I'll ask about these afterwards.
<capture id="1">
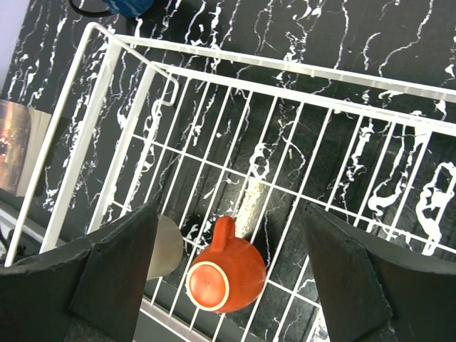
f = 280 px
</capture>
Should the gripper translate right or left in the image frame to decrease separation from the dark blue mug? Left
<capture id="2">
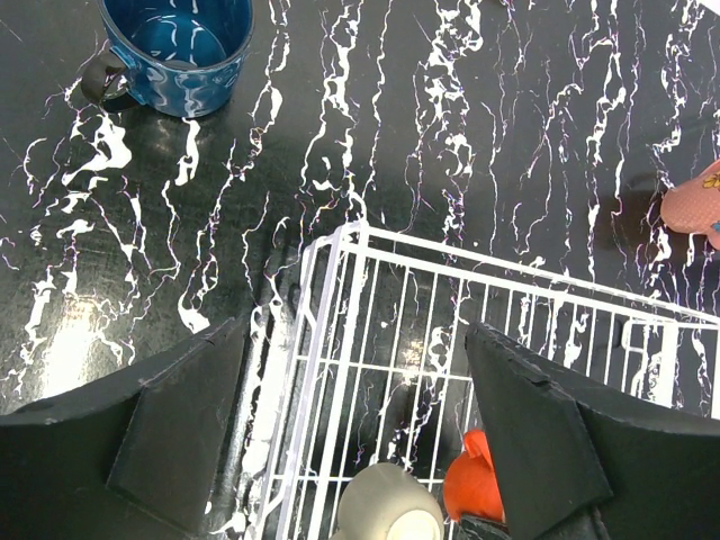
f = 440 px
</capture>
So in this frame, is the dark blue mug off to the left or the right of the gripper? Left
